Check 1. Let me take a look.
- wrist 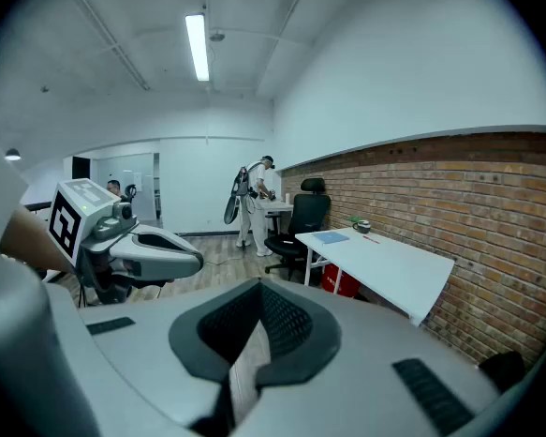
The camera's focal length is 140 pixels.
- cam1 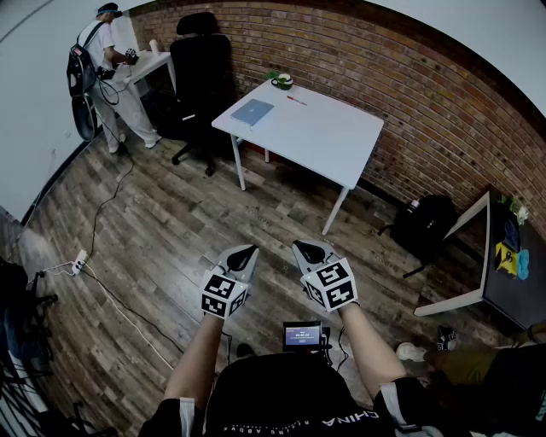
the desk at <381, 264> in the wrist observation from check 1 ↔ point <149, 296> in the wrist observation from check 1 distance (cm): 191
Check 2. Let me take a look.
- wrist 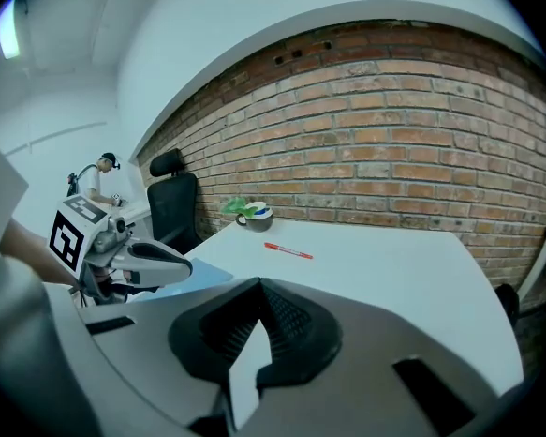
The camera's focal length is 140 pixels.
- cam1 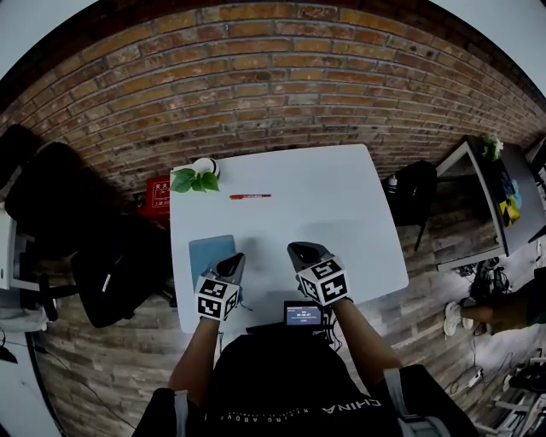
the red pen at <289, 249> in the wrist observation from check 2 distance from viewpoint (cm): 38
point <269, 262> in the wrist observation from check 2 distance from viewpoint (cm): 34
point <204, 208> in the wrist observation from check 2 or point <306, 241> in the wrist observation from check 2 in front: point <306, 241> in the wrist observation from check 2
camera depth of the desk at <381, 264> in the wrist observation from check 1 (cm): 55
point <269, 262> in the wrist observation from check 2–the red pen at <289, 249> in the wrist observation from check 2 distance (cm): 7
